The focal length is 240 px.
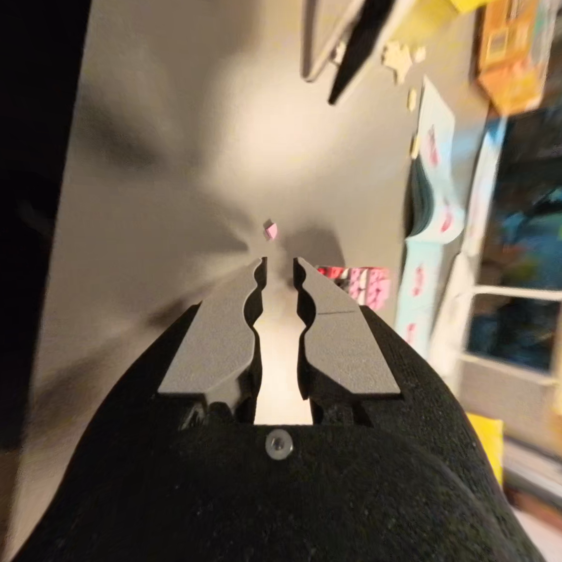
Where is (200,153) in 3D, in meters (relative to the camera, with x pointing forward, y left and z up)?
(0.130, 0.044, 0.070)

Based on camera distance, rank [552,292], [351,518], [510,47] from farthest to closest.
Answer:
[552,292] > [510,47] > [351,518]

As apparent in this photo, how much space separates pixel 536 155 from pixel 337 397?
15.657ft

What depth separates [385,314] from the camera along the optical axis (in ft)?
0.969

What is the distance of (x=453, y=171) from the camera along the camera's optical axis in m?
0.393

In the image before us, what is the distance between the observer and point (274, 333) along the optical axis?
18.1 cm

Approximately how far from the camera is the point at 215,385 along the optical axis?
66 mm

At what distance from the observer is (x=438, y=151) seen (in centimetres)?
33.5

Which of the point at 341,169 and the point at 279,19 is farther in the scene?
the point at 341,169

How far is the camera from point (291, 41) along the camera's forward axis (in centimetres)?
15.8

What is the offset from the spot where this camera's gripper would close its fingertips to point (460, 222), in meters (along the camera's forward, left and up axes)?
(0.196, -0.267, 0.073)

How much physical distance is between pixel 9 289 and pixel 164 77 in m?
0.115

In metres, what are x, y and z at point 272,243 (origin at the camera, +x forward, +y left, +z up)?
(0.170, 0.006, 0.027)

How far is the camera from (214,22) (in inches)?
4.93

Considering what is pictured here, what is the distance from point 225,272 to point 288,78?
139 mm

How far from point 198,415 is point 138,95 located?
137mm

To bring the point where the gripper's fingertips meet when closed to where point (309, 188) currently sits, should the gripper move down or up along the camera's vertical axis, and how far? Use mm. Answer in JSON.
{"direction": "up", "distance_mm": 59}

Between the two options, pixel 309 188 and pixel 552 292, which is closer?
pixel 309 188

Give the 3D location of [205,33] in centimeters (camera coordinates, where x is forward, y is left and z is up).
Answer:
(12.3, 3.9, 12.9)

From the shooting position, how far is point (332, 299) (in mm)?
99

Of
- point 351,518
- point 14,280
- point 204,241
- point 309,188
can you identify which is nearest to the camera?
point 351,518

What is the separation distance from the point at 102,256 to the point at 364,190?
0.223 meters

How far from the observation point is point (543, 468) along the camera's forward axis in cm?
270.9

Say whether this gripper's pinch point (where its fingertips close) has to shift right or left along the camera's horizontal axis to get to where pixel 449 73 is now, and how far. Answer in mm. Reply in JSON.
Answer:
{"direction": "right", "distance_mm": 234}

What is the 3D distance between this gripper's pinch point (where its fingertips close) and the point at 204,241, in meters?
0.048

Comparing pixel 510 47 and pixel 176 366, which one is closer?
pixel 176 366

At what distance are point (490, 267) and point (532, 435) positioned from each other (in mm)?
2241
